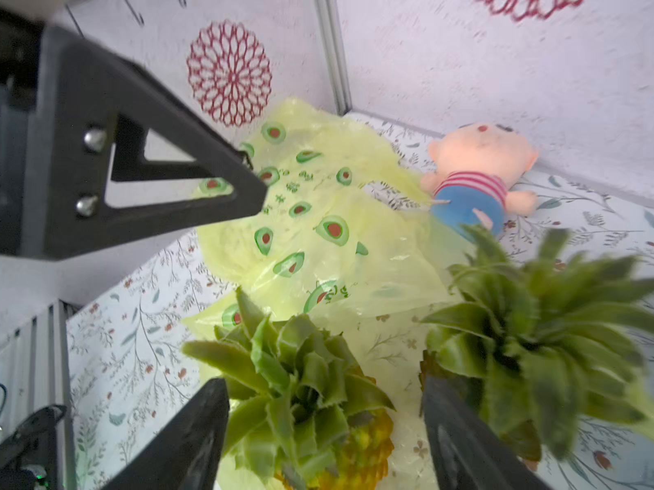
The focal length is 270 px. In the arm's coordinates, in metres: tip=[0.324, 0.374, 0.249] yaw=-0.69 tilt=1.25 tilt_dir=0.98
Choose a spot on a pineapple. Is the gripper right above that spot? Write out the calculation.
Pineapple: pixel (308, 433)
Spot straight below the gripper: (384, 466)
Error right in the image ≈ -0.023 m
Error up in the image ≈ -0.001 m
Image right, in the arm's axes = (cos(yaw), sin(yaw)) = (cos(-0.69), sin(-0.69)) = (0.771, -0.637)
Image up, in the arm's axes = (-sin(yaw), cos(yaw)) = (0.637, 0.771)
Move = error right × image right + error up × image up = -0.023 × (0.771, -0.637) + (-0.001) × (0.637, 0.771) = (-0.018, 0.014) m
Target = tip + move = (0.324, 0.374) + (-0.018, 0.014) = (0.306, 0.388) m
Distance to move = √((-0.018)² + 0.014²) = 0.023 m
Lined up (within 0.02 m)? 0.023 ≥ 0.02, so no
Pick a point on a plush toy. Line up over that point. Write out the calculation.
Plush toy: pixel (482, 157)
Spot straight below the gripper: (384, 466)
Error right in the image ≈ 0.166 m
Error up in the image ≈ 0.282 m
Image right, in the arm's axes = (cos(yaw), sin(yaw)) = (cos(-0.69), sin(-0.69)) = (0.771, -0.637)
Image up, in the arm's axes = (-sin(yaw), cos(yaw)) = (0.637, 0.771)
Move = error right × image right + error up × image up = 0.166 × (0.771, -0.637) + 0.282 × (0.637, 0.771) = (0.308, 0.112) m
Target = tip + move = (0.324, 0.374) + (0.308, 0.112) = (0.632, 0.486) m
Distance to move = √(0.308² + 0.112²) = 0.328 m
Lined up already (within 0.02 m)? 0.328 ≥ 0.02, so no
